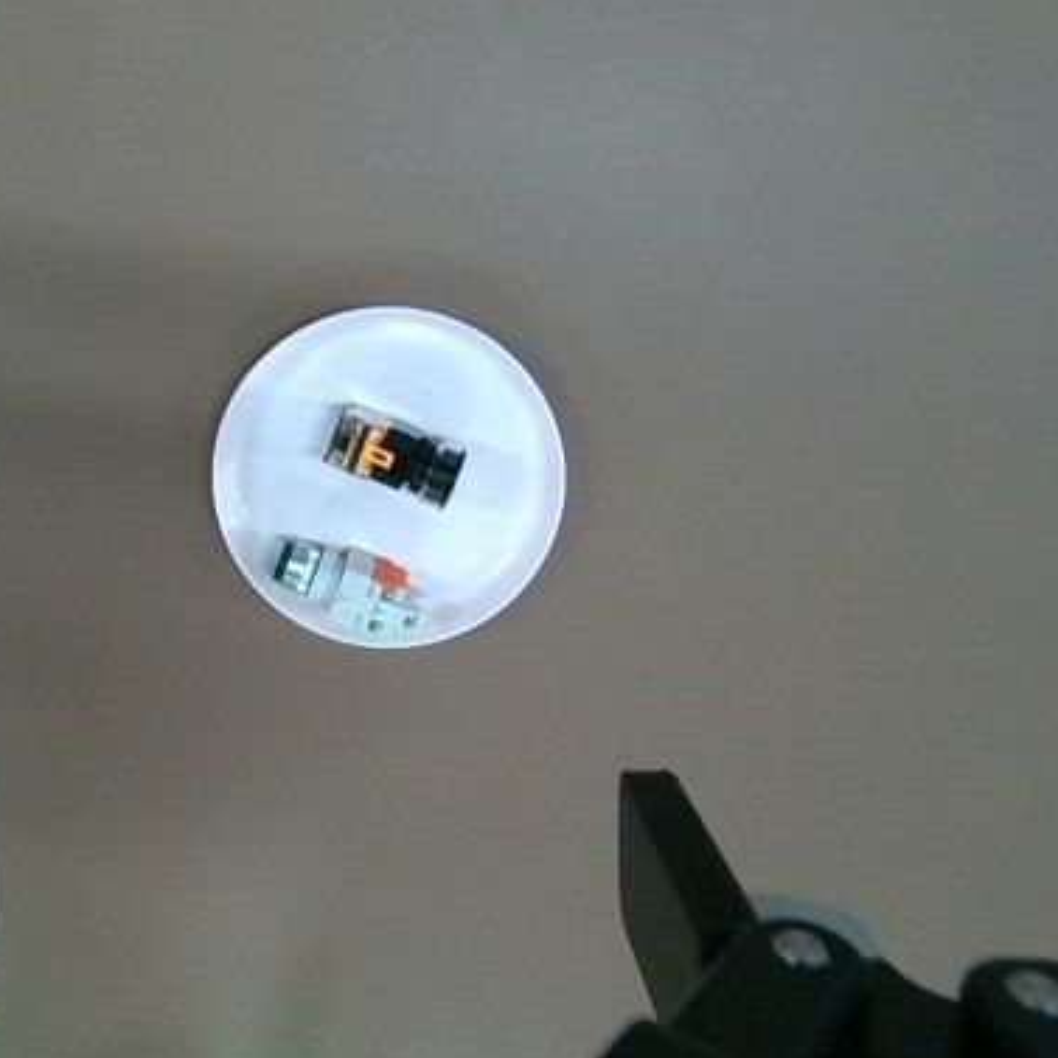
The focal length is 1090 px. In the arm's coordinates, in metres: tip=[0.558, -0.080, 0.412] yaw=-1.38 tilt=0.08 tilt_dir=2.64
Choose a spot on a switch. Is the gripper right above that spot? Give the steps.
Switch: pixel (394, 458)
Going straight down, the gripper lands at: (384, 371)
Offset right in the image ≈ 0.006 m
Offset up in the image ≈ -0.040 m
Image right, in the arm's axes = (cos(yaw), sin(yaw)) = (cos(-1.38), sin(-1.38)) = (0.190, -0.982)
Image up, in the arm's axes = (-sin(yaw), cos(yaw)) = (0.982, 0.190)
Move = offset right * image right + offset up * image up = 0.006 * (0.190, -0.982) + (-0.040) * (0.982, 0.190) = (-0.038, -0.013) m
Target = tip + move = (0.558, -0.080) + (-0.038, -0.013) = (0.520, -0.093) m
Distance to move = sqrt((-0.038)^2 + (-0.013)^2) = 0.040 m
Lined up (within 0.02 m)? 0.040 >= 0.02, so no
